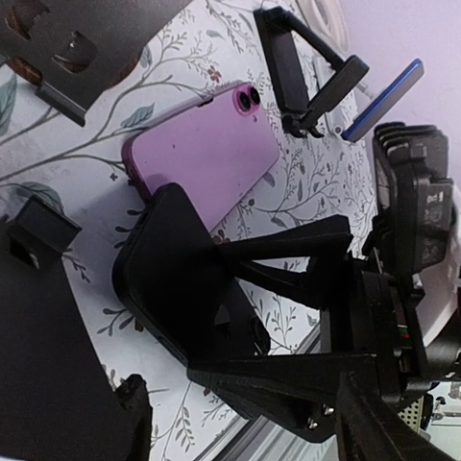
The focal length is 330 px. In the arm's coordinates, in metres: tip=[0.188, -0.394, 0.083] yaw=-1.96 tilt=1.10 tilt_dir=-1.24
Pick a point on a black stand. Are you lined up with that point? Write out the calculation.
Black stand: at (277, 23)
Going straight down, the gripper lands at: (108, 354)
Offset right in the picture ≈ 0.144 m
Offset up in the picture ≈ 0.296 m
Picture right, in the arm's axes = (cos(yaw), sin(yaw)) = (cos(-1.96), sin(-1.96)) = (-0.379, -0.925)
Picture up, in the arm's axes = (-sin(yaw), cos(yaw)) = (0.925, -0.379)
Move = offset right × picture right + offset up × picture up = 0.144 × (-0.379, -0.925) + 0.296 × (0.925, -0.379) = (0.219, -0.245) m
Goal = tip + move = (0.188, -0.394) + (0.219, -0.245) = (0.407, -0.639) m
Distance to move = √(0.219² + (-0.245)²) = 0.329 m
Lined up (within 0.02 m)? 0.329 ≥ 0.02, so no
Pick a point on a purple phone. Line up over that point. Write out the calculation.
Purple phone: at (214, 148)
Going straight down, the gripper lands at: (108, 354)
Offset right in the picture ≈ 0.063 m
Offset up in the picture ≈ 0.120 m
Picture right, in the arm's axes = (cos(yaw), sin(yaw)) = (cos(-1.96), sin(-1.96)) = (-0.379, -0.925)
Picture up, in the arm's axes = (-sin(yaw), cos(yaw)) = (0.925, -0.379)
Move = offset right × picture right + offset up × picture up = 0.063 × (-0.379, -0.925) + 0.120 × (0.925, -0.379) = (0.087, -0.104) m
Goal = tip + move = (0.188, -0.394) + (0.087, -0.104) = (0.275, -0.498) m
Distance to move = √(0.087² + (-0.104)²) = 0.136 m
Lined up before moving (within 0.02 m)? 0.136 ≥ 0.02, so no
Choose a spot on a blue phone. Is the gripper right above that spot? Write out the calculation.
Blue phone: at (413, 72)
Going straight down, the gripper lands at: (108, 354)
Offset right in the picture ≈ 0.272 m
Offset up in the picture ≈ 0.278 m
Picture right, in the arm's axes = (cos(yaw), sin(yaw)) = (cos(-1.96), sin(-1.96)) = (-0.379, -0.925)
Picture up, in the arm's axes = (-sin(yaw), cos(yaw)) = (0.925, -0.379)
Move = offset right × picture right + offset up × picture up = 0.272 × (-0.379, -0.925) + 0.278 × (0.925, -0.379) = (0.154, -0.357) m
Goal = tip + move = (0.188, -0.394) + (0.154, -0.357) = (0.342, -0.751) m
Distance to move = √(0.154² + (-0.357)²) = 0.389 m
Lined up (within 0.02 m)? 0.389 ≥ 0.02, so no
